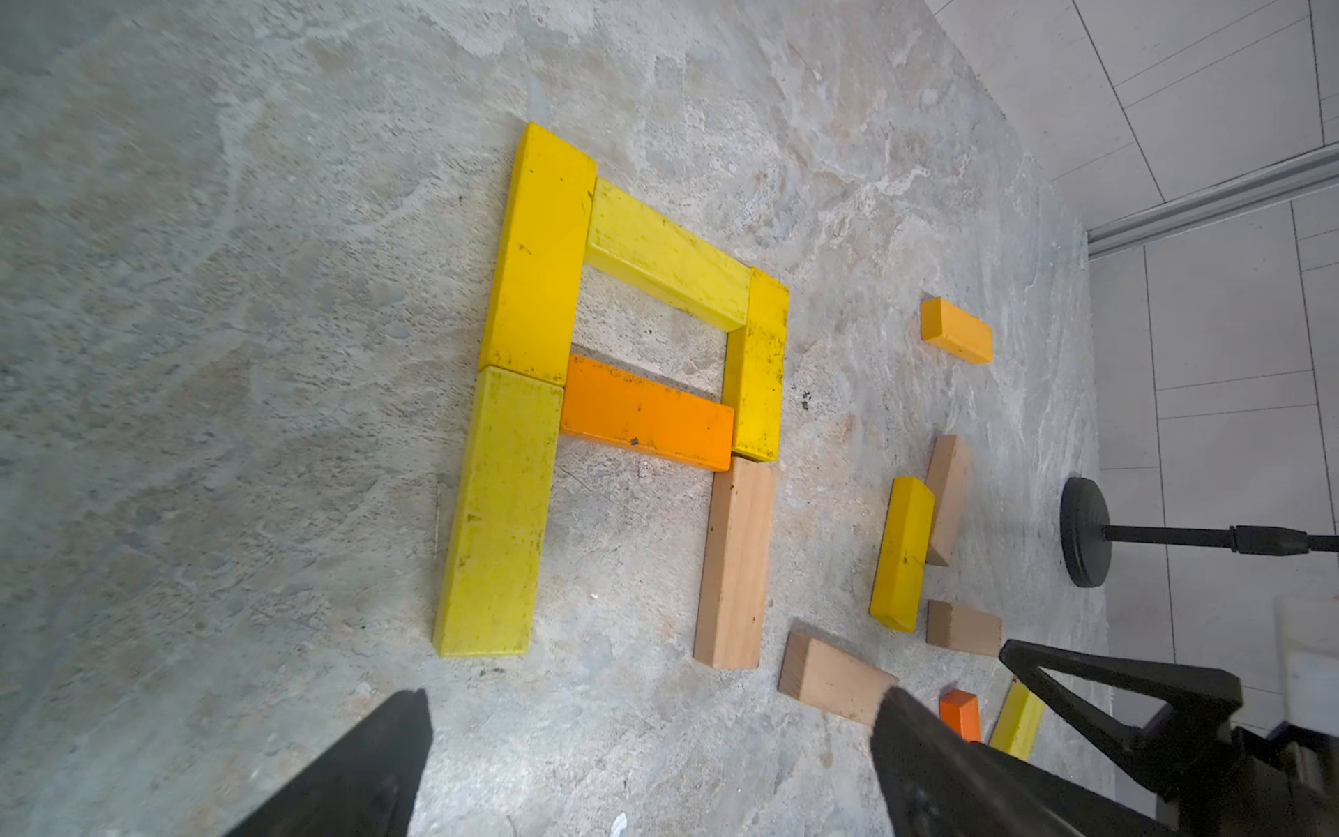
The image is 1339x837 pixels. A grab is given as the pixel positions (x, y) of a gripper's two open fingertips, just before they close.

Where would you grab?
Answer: [[622, 509], [667, 343]]

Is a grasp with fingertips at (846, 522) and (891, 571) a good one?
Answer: No

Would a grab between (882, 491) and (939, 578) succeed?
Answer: Yes

